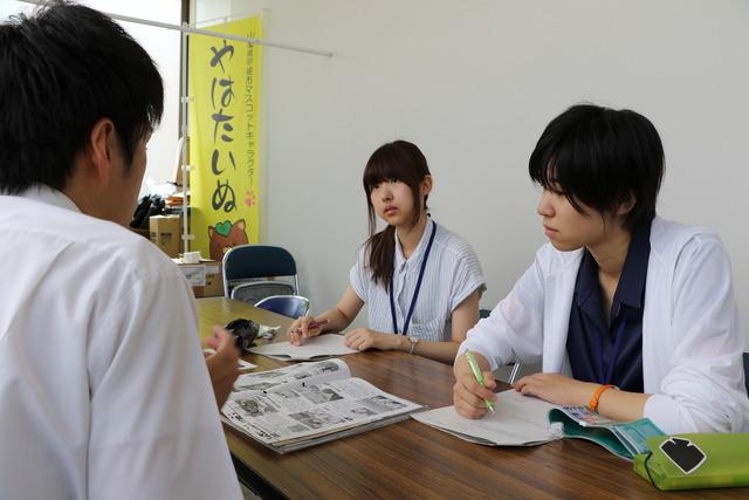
camera depth of the pen in hand @ x=478, y=376 (m) = 1.47
depth reading for the cardboard box @ x=204, y=276 (m) = 4.18
the yellow vertical banner depth (from camera) (m) = 4.47
depth at the surface at x=454, y=204 (m) = 3.05
the printed page with photo @ x=309, y=404 distance from lens (m) = 1.48
measured depth of the surface at x=115, y=409 (m) = 0.90
the surface at x=570, y=209 distance from viewpoint (m) = 1.50
